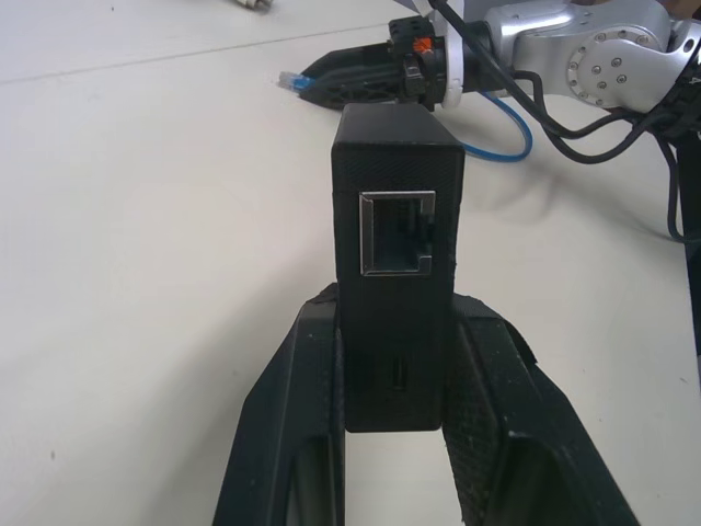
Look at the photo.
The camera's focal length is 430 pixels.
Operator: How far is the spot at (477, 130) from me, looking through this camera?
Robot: I'd estimate 0.376 m.
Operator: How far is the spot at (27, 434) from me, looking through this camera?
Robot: I'd estimate 0.123 m.
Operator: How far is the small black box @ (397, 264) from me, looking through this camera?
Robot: I'd estimate 0.074 m.
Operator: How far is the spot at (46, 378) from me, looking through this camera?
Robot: I'd estimate 0.135 m.
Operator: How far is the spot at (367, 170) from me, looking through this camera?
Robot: I'd estimate 0.071 m.
